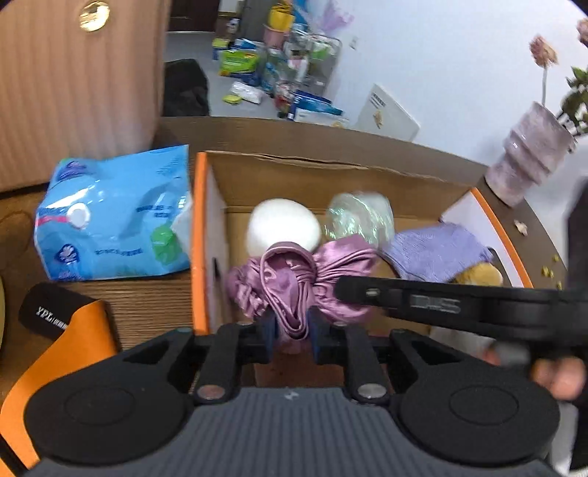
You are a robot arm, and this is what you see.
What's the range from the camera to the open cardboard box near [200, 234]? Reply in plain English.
The camera is 5.9 inches from the open cardboard box near [200, 234].

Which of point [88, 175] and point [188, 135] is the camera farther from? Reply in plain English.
Point [188, 135] is farther.

